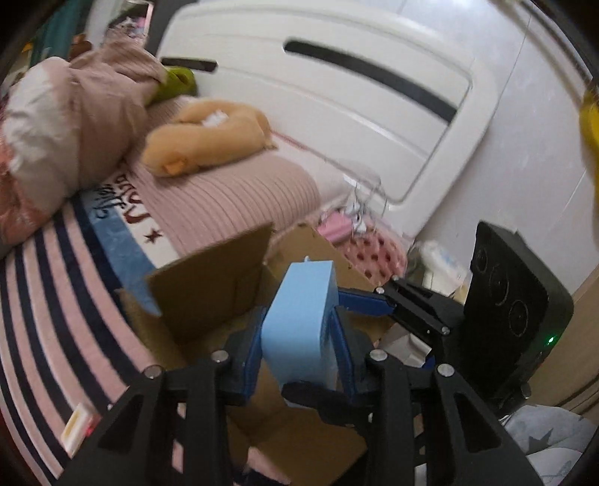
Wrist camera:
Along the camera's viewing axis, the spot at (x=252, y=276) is 27.0 cm out.
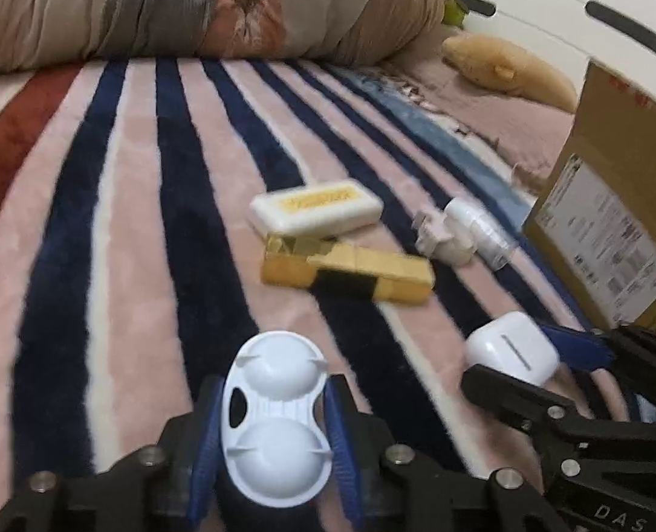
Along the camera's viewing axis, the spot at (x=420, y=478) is 6.9 cm out.
